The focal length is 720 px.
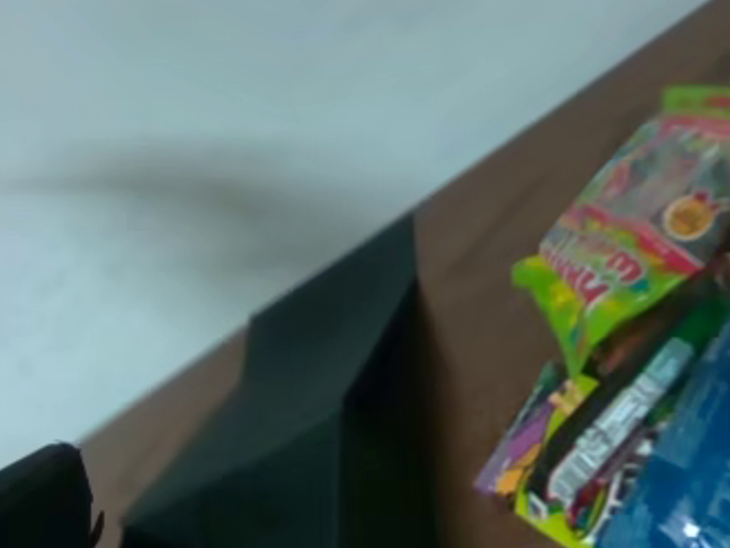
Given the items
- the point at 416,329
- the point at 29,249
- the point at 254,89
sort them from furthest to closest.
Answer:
the point at 29,249, the point at 254,89, the point at 416,329

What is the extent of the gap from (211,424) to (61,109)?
0.919ft

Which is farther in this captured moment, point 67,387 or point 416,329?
point 67,387

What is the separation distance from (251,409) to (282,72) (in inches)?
10.16

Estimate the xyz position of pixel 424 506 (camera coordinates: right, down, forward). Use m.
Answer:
(0.035, 0.134, 0.420)

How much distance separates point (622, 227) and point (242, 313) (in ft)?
1.475

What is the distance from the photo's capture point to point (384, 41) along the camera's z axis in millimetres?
545

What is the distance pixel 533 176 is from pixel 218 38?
26.1 cm

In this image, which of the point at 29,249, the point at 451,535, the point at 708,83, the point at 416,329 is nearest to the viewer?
the point at 451,535

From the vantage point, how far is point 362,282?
0.607 m

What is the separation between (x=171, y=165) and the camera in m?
0.626

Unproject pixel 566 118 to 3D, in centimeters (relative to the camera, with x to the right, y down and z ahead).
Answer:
(15.6, -12.0, 53.9)

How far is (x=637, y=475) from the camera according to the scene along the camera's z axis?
0.289 metres

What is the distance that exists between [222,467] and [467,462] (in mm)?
148

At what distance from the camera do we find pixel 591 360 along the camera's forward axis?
360 millimetres

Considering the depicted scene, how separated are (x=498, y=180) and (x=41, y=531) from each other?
1.642 feet

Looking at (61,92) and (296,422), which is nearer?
(296,422)

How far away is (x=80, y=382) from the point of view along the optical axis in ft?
2.682

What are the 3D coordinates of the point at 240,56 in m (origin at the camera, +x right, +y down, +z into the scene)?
(-0.095, -0.169, 0.559)

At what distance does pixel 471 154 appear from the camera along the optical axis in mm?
608

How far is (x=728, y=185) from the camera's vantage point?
0.344 meters

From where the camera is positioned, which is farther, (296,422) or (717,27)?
(717,27)

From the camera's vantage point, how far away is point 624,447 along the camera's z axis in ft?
1.009
